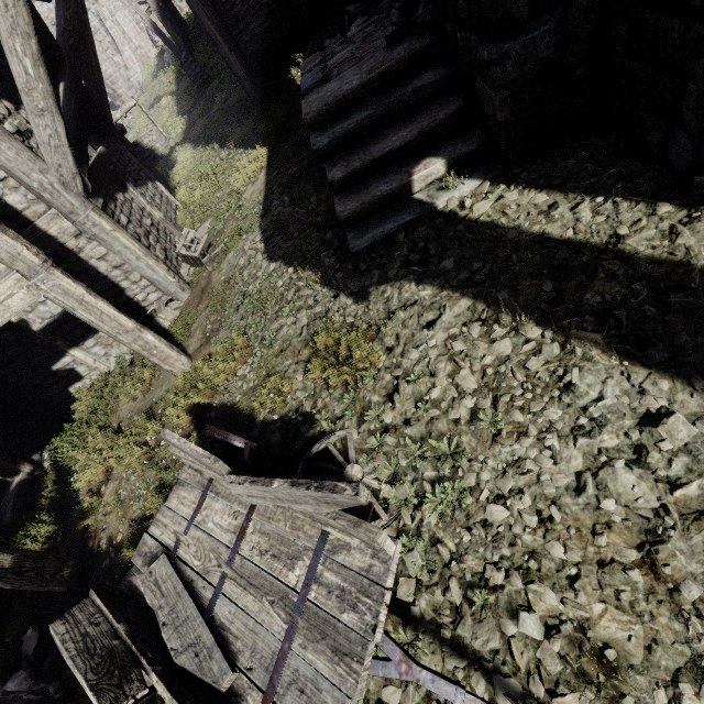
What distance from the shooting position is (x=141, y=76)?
24.8 meters

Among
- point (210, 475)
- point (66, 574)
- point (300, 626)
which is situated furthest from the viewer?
point (66, 574)

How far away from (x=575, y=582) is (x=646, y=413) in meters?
1.43

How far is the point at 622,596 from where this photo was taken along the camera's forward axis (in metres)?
2.44

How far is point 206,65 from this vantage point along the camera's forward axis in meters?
17.5

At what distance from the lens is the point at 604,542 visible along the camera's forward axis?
2604 millimetres

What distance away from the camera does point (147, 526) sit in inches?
193

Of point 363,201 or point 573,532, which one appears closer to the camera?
point 573,532

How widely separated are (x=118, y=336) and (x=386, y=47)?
252 inches

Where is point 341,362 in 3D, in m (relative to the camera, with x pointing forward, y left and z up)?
(4.70, 0.14, -0.14)

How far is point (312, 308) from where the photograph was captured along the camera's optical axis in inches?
217

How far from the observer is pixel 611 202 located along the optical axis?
3.81 meters

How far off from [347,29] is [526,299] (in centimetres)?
1013

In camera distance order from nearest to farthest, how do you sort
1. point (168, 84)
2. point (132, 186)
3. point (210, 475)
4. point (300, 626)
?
1. point (300, 626)
2. point (210, 475)
3. point (132, 186)
4. point (168, 84)

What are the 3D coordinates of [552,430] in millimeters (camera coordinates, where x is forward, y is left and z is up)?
(3109, -1773, -695)

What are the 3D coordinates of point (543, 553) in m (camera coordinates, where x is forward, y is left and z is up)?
(2.75, -1.50, -1.58)

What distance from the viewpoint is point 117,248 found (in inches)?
270

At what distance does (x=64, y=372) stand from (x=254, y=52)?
456 inches

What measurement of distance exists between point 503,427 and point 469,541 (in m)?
1.05

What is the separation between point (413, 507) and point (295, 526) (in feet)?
3.71

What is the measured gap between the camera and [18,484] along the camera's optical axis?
738 cm

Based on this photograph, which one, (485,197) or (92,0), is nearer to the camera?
(485,197)
